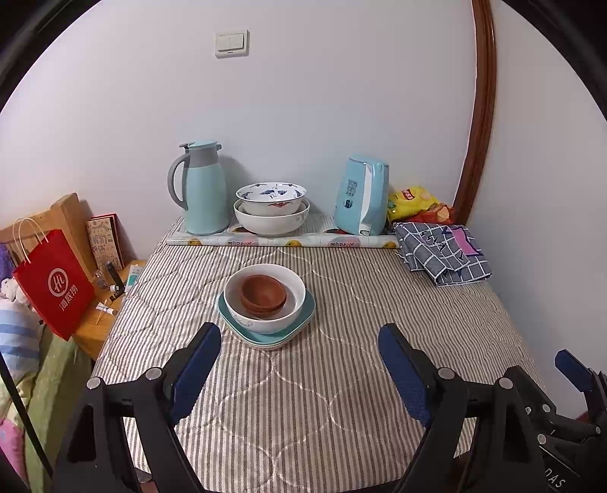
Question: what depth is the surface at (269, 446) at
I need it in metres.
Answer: 0.225 m

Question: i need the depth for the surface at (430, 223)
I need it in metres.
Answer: 0.596 m

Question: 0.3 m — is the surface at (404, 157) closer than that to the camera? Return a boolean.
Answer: False

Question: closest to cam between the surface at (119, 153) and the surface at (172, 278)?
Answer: The surface at (172, 278)

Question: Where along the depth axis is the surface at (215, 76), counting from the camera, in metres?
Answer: 0.456 m

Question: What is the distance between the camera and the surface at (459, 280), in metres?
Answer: 0.491 m

